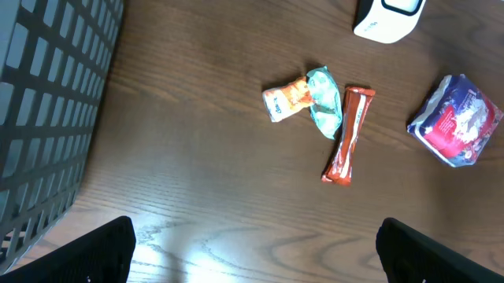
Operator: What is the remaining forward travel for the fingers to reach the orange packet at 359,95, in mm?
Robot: ~367mm
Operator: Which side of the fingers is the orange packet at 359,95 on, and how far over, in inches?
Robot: Right by 7.3in
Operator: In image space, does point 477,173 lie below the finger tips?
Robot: No
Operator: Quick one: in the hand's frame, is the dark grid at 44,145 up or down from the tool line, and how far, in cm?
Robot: Down by 2.4cm
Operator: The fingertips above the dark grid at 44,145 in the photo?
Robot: No
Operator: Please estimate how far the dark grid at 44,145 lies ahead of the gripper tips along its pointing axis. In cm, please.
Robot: ~11.9cm
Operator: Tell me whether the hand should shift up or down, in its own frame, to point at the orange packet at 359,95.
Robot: Down
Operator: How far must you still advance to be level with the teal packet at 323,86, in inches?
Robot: ~12.9in
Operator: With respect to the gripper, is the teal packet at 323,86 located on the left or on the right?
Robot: Right
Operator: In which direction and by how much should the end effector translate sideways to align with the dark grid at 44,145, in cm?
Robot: Left by 17.6cm
